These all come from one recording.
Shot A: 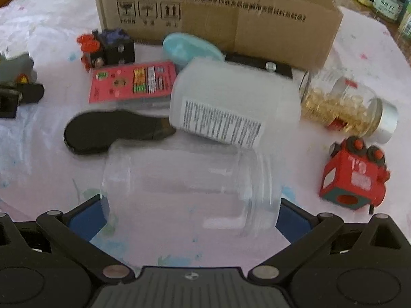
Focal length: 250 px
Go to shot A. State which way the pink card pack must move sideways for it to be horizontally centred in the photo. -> Right
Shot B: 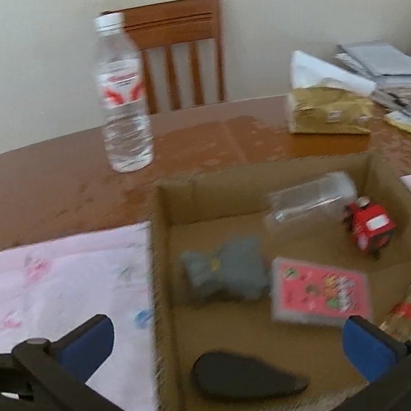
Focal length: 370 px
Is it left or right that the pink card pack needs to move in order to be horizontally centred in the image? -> Left
